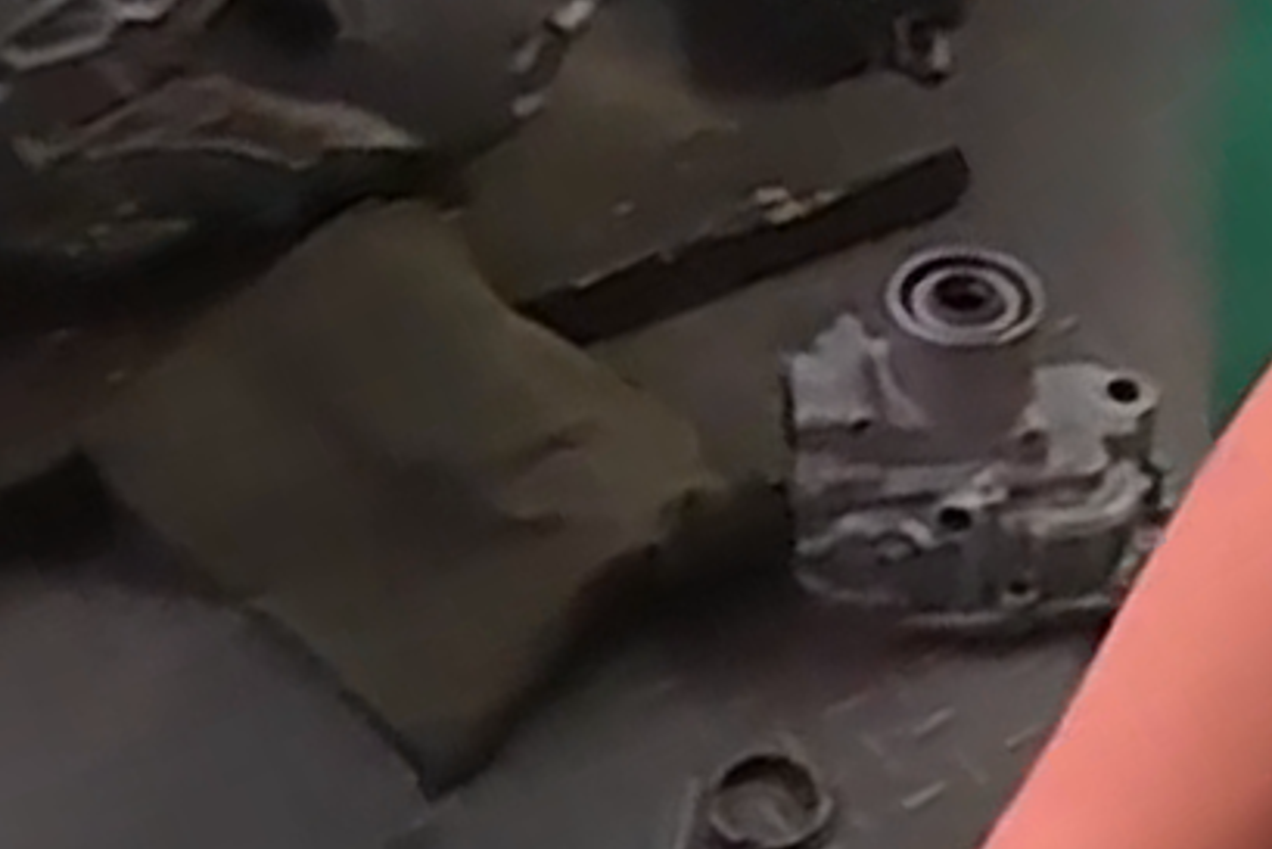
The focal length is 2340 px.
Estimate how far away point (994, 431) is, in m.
0.972
